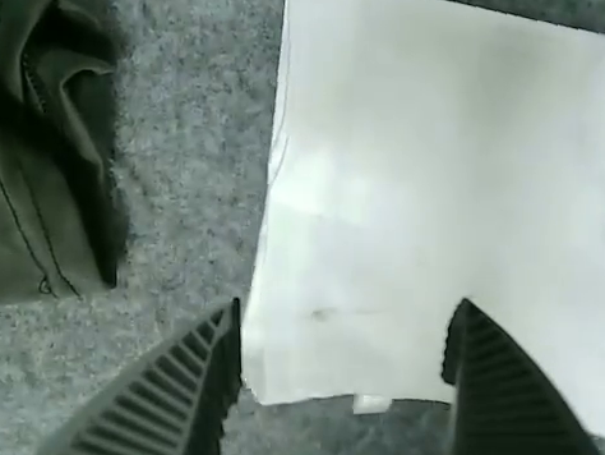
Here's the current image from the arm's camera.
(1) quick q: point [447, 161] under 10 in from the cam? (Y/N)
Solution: Y
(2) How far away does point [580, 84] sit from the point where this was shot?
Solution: Depth: 171 mm.
